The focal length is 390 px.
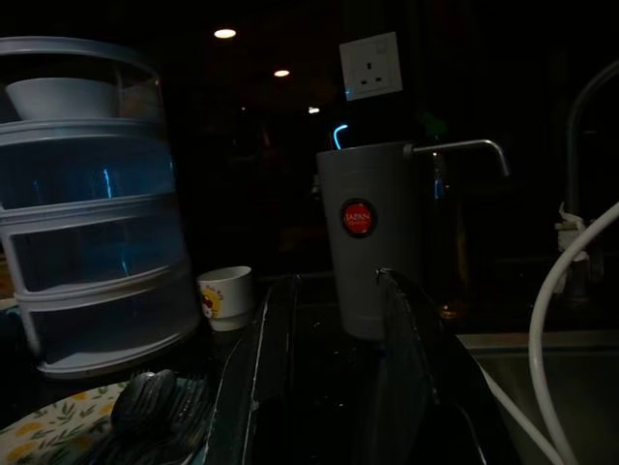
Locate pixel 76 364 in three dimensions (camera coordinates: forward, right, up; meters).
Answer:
(0.478, -0.283, -0.182)

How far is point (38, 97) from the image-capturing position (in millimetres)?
469

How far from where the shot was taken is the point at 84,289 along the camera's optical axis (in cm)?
47.3

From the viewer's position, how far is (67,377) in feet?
1.56

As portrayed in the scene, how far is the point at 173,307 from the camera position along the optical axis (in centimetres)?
57.0

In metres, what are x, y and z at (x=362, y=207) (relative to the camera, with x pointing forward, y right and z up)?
(0.454, 0.065, 0.013)

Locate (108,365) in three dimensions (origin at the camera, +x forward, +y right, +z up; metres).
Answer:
(0.486, -0.248, -0.186)

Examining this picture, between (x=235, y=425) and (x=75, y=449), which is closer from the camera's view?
(x=235, y=425)

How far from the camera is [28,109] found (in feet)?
1.53

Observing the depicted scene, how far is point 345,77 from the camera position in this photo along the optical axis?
1.892 ft

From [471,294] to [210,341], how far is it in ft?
1.23

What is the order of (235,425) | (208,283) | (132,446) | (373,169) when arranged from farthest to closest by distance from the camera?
(208,283), (373,169), (132,446), (235,425)

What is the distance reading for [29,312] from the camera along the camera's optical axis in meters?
0.45

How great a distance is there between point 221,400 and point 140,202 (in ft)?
1.66

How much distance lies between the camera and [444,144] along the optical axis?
0.42 m

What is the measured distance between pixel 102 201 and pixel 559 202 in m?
0.59

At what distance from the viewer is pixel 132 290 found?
19.61 inches

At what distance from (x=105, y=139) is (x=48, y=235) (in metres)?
0.14

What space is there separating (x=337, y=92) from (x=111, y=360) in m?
0.48

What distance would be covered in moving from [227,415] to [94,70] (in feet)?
1.81

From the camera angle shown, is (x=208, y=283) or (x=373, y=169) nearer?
(x=373, y=169)

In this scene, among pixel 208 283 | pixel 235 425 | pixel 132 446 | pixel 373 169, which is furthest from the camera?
pixel 208 283

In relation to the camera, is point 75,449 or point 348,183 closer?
point 75,449
